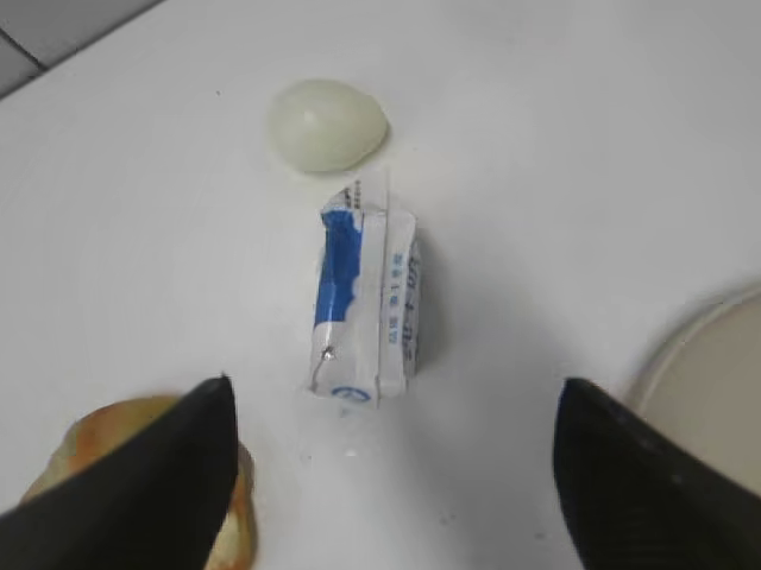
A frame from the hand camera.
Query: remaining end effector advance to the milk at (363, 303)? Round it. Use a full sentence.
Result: The forward offset of the milk at (363, 303) from the gripper's fingertips along the approach axis is 8 cm.
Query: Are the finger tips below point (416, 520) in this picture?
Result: No.
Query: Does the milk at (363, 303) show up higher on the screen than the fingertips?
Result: Yes.
